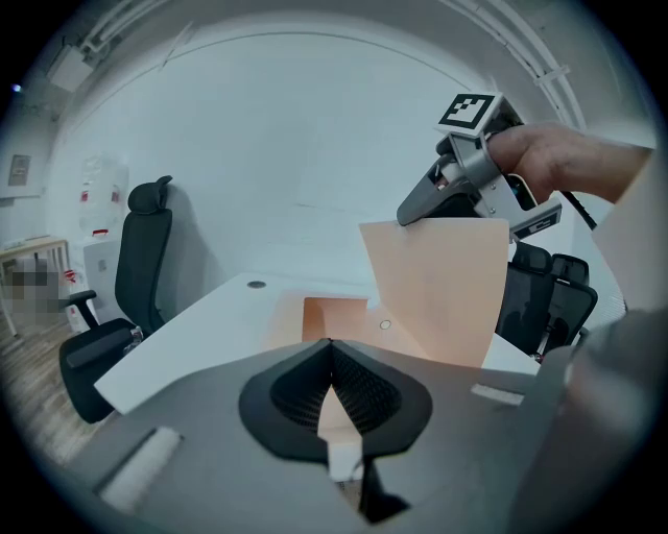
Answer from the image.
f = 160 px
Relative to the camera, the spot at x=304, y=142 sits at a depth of 54.3 centimetres.
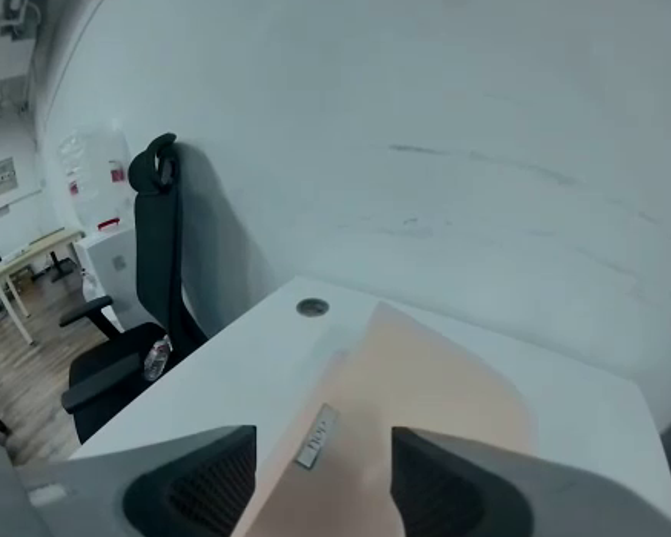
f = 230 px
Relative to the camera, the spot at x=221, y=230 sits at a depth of 69.2 centimetres.
